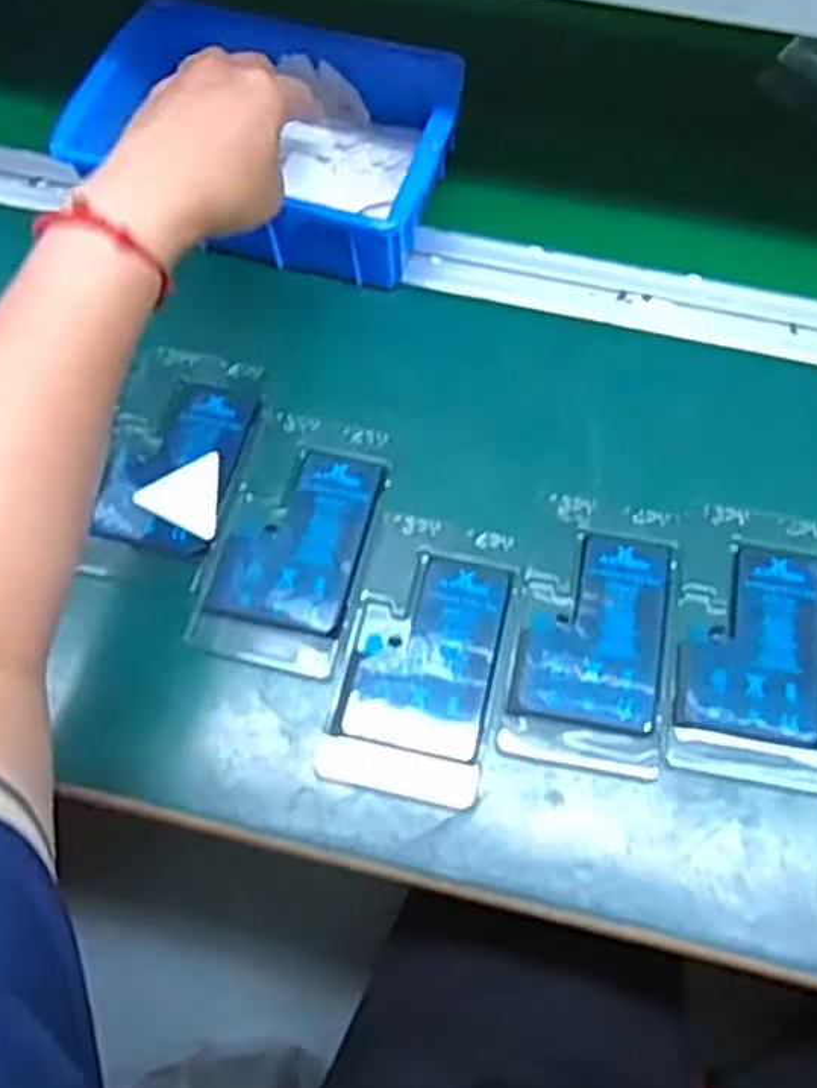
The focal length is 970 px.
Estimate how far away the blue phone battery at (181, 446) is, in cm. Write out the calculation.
Endpoints: (197, 384), (154, 551)
Actual span ~ 8.9 cm
Span in the image = sqrt((197 - 154)**2 + (551 - 384)**2) = 172 px
Depth = focal length * actual span / span in the image = 970 * 8.9 / 172 = 50.2 cm
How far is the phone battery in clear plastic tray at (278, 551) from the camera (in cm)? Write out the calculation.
Endpoints: (317, 450), (254, 664)
Actual span ~ 11.1 cm
Span in the image = sqrt((317 - 254)**2 + (664 - 450)**2) = 223 px
Depth = focal length * actual span / span in the image = 970 * 11.1 / 223 = 48.3 cm
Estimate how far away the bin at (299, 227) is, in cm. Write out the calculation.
Endpoints: (71, 96), (441, 176)
Actual span ~ 21.7 cm
Span in the image = sqrt((441 - 71)**2 + (176 - 96)**2) = 379 px
Depth = focal length * actual span / span in the image = 970 * 21.7 / 379 = 55.5 cm
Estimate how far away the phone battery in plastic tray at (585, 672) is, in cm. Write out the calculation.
Endpoints: (619, 538), (577, 767)
Actual span ~ 11.0 cm
Span in the image = sqrt((619 - 577)**2 + (767 - 538)**2) = 233 px
Depth = focal length * actual span / span in the image = 970 * 11.0 / 233 = 45.8 cm
